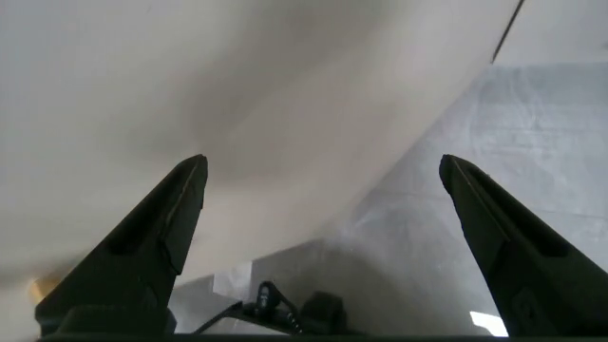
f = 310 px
how far apart the spot at pixel (418, 222) and the spot at pixel (409, 179)
(in inches)
about 3.4 in

Distance of the spot at pixel (418, 222) from the lens, in inches?
about 23.8 in

Distance of the spot at pixel (528, 90) from the lens, in inches?
about 21.2 in

The spot at pixel (214, 301) is how far from the camera, in inches?
about 30.3 in

Give the depth of the spot at pixel (562, 134) relative to the camera. (in inches)
about 20.6 in

How far off is the spot at pixel (409, 179) from whoever took this picture, in inches?
about 24.1 in

Using depth, how far is the spot at pixel (562, 92) from the spot at pixel (214, 301), in inches?
about 33.1 in

Could you tell me how far apart the spot at pixel (433, 300) and the spot at pixel (562, 134) really are, in inches?
about 14.6 in

